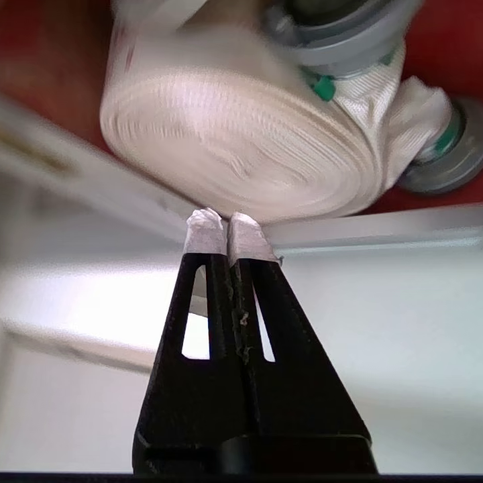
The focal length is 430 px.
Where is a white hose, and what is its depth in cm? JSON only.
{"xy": [217, 121], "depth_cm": 33.0}
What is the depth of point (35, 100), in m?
0.361
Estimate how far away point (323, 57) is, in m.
0.290
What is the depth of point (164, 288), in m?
0.751
